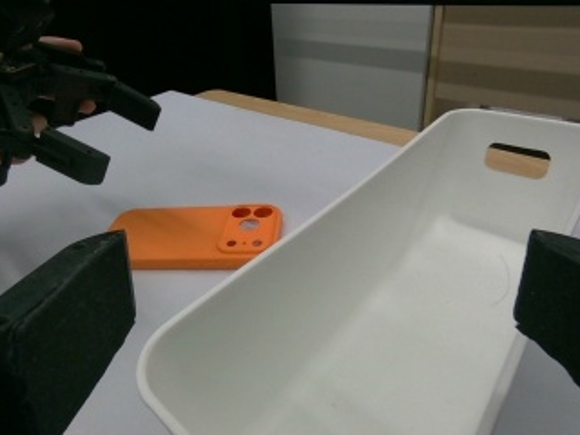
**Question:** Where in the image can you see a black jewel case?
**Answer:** Can't see any black jewel case

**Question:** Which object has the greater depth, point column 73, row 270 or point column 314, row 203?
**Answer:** Point column 314, row 203

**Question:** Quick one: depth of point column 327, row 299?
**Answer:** 21.7 cm

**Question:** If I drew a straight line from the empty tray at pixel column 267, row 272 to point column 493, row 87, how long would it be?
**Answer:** 141.7 cm

